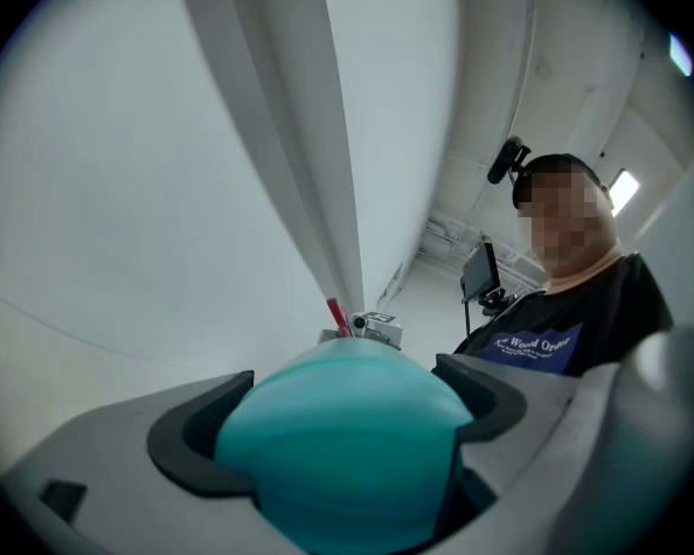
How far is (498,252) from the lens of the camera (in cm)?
202.3

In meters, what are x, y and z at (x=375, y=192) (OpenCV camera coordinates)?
(0.099, -0.294, 0.564)

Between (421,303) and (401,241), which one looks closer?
(401,241)

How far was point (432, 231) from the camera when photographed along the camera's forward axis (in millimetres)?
2344

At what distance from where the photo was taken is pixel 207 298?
40.1cm

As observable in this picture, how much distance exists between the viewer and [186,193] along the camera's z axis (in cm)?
25.2

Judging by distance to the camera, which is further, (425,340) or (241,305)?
(425,340)

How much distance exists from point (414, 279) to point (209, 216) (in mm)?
2817

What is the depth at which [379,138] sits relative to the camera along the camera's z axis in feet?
1.36

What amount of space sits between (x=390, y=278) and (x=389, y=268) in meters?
0.34

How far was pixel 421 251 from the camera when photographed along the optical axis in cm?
285.9

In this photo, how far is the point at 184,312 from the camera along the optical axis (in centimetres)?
35.1

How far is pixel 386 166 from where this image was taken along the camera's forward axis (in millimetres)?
536

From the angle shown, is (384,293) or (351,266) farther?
(384,293)

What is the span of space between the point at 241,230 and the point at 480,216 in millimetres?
2605

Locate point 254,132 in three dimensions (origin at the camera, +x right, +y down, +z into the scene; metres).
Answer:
(-0.208, -0.325, 0.297)

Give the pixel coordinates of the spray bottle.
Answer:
[347, 465]

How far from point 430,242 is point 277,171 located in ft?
8.60
